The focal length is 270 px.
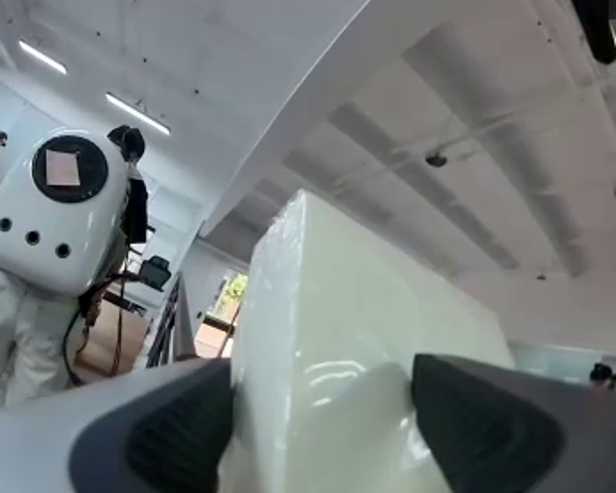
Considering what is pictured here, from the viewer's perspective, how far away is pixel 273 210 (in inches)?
251.40

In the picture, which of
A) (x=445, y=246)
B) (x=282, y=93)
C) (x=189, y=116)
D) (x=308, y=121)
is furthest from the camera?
(x=445, y=246)

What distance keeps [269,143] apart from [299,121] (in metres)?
0.374

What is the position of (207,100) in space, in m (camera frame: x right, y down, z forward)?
(-1.654, -2.339, 3.869)

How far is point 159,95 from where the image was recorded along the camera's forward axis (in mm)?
4126

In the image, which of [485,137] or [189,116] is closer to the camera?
[485,137]

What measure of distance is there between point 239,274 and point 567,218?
7.351 metres

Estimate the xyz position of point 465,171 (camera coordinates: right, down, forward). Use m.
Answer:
(2.154, -1.005, 3.255)

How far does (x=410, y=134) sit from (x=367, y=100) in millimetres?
705

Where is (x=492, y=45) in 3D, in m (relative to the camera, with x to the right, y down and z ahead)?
(1.535, -1.667, 1.611)

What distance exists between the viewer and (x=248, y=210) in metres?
6.956

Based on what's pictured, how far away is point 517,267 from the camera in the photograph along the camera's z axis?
504.1 centimetres

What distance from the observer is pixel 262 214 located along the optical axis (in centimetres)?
681.9

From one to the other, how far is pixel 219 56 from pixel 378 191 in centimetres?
324.9

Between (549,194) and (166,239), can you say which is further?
(166,239)

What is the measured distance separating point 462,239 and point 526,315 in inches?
96.30

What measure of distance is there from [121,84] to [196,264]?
453.3 cm

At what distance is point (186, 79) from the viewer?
3522 mm

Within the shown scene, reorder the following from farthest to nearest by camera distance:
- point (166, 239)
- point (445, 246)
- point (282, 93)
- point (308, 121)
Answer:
point (166, 239), point (445, 246), point (282, 93), point (308, 121)

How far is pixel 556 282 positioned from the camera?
4.611 m

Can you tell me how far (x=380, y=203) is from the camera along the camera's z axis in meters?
4.914

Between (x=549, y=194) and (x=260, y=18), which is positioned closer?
(x=260, y=18)

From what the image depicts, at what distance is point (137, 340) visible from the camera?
1.198 metres
